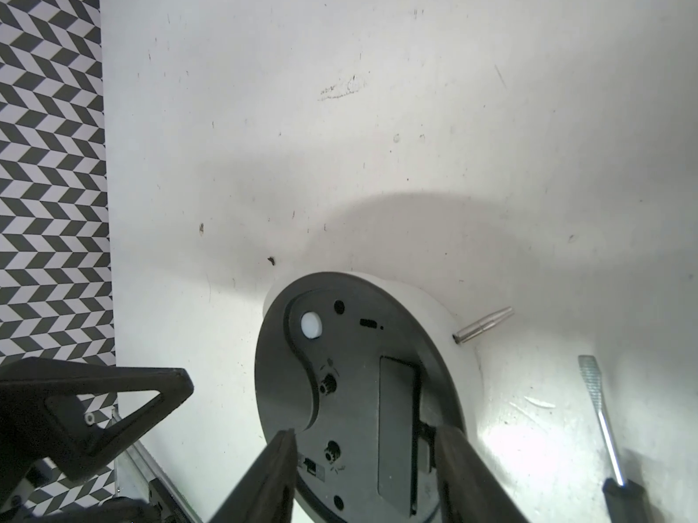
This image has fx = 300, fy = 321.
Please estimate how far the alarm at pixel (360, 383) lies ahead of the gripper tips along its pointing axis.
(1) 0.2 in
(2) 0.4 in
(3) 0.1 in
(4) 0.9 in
4
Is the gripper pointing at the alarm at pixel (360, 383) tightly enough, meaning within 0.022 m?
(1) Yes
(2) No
1
